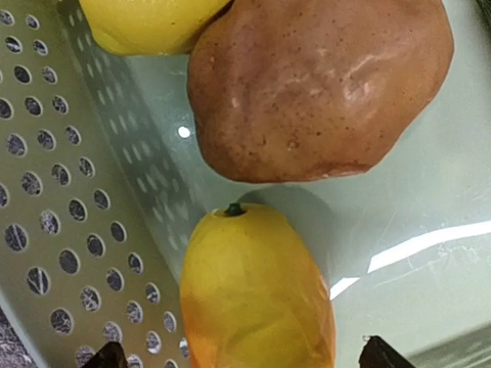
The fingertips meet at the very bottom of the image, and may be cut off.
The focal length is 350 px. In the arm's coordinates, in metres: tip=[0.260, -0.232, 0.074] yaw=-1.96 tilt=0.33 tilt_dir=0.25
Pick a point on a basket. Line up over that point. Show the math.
Basket: pixel (10, 131)
Going straight down, the gripper lands at: (245, 359)
Offset right in the picture ≈ -0.083 m
Offset up in the picture ≈ 0.069 m
Picture right, in the arm's axes = (cos(yaw), sin(yaw)) = (cos(-1.96), sin(-1.96)) = (-0.379, -0.925)
Picture up, in the arm's axes = (-sin(yaw), cos(yaw)) = (0.925, -0.379)
Move = offset right × picture right + offset up × picture up = -0.083 × (-0.379, -0.925) + 0.069 × (0.925, -0.379) = (0.095, 0.051) m
Goal = tip + move = (0.260, -0.232) + (0.095, 0.051) = (0.355, -0.181) m
Length of the move = √(0.095² + 0.051²) = 0.108 m
Lined up to begin with (within 0.02 m)? 0.108 ≥ 0.02, so no
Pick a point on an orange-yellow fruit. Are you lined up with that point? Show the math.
Orange-yellow fruit: pixel (256, 316)
Going straight down, the gripper lands at: (245, 359)
Offset right in the picture ≈ 0.003 m
Offset up in the picture ≈ 0.014 m
Picture right, in the arm's axes = (cos(yaw), sin(yaw)) = (cos(-1.96), sin(-1.96)) = (-0.379, -0.925)
Picture up, in the arm's axes = (-sin(yaw), cos(yaw)) = (0.925, -0.379)
Move = offset right × picture right + offset up × picture up = 0.003 × (-0.379, -0.925) + 0.014 × (0.925, -0.379) = (0.012, -0.008) m
Goal = tip + move = (0.260, -0.232) + (0.012, -0.008) = (0.272, -0.240) m
Length of the move = √(0.012² + (-0.008)²) = 0.014 m
Lined up (within 0.02 m)? 0.014 < 0.02, so yes
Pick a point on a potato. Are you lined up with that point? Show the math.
Potato: pixel (322, 60)
Going straight down, the gripper lands at: (245, 359)
Offset right in the picture ≈ 0.020 m
Offset up in the picture ≈ 0.081 m
Picture right, in the arm's axes = (cos(yaw), sin(yaw)) = (cos(-1.96), sin(-1.96)) = (-0.379, -0.925)
Picture up, in the arm's axes = (-sin(yaw), cos(yaw)) = (0.925, -0.379)
Move = offset right × picture right + offset up × picture up = 0.020 × (-0.379, -0.925) + 0.081 × (0.925, -0.379) = (0.067, -0.049) m
Goal = tip + move = (0.260, -0.232) + (0.067, -0.049) = (0.327, -0.281) m
Length of the move = √(0.067² + (-0.049)²) = 0.083 m
Lined up (within 0.02 m)? 0.083 ≥ 0.02, so no
